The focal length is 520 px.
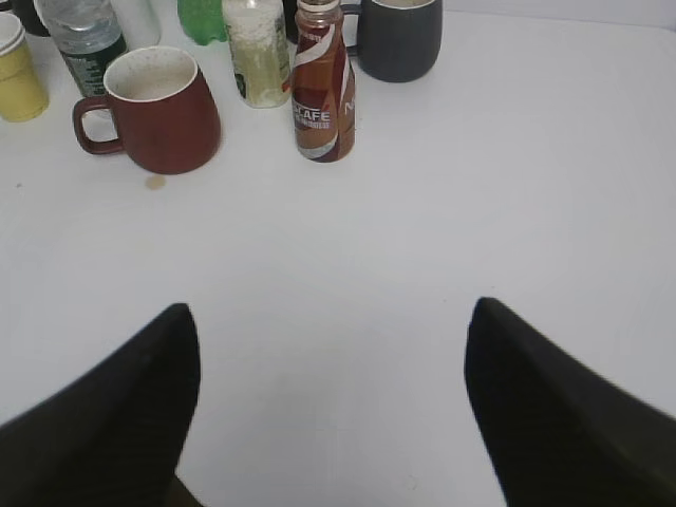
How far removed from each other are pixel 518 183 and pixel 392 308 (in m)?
0.171

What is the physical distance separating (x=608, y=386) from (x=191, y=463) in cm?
30.4

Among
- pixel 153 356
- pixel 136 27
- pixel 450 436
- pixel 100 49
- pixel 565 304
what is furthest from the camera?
pixel 136 27

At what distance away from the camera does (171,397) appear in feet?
0.335

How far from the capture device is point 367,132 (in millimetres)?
502

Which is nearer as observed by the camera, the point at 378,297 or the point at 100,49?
the point at 378,297

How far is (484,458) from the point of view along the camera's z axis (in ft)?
1.066

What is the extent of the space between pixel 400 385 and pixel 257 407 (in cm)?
9.8

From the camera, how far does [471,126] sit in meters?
0.504

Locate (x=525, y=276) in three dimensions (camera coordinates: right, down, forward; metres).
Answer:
(0.143, 0.033, 0.402)

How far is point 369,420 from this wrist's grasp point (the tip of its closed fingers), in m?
0.240

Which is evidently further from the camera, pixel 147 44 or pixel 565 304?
pixel 147 44

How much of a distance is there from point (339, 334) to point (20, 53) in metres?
0.391

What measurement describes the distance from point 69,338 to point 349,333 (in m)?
0.204

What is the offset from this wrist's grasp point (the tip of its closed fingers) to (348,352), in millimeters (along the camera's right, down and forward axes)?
(7, 58, 247)

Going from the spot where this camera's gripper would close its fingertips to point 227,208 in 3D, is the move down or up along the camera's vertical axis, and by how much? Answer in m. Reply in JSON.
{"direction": "up", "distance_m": 0.048}

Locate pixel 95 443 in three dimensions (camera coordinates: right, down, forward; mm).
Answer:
(-34, 29, 72)

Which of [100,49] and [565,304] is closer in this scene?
[565,304]

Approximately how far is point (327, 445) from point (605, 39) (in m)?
0.528

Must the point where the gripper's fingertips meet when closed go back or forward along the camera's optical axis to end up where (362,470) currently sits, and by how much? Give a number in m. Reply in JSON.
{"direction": "forward", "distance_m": 0.201}

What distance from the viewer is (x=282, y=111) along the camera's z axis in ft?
1.715

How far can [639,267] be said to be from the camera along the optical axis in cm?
40.5

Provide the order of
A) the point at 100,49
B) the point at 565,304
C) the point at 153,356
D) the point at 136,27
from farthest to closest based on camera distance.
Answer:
the point at 136,27, the point at 100,49, the point at 565,304, the point at 153,356

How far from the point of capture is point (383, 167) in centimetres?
47.4

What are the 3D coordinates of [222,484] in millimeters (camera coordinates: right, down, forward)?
(-72, 153, 320)

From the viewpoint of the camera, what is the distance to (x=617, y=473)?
0.063m

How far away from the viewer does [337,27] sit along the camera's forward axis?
0.390 m
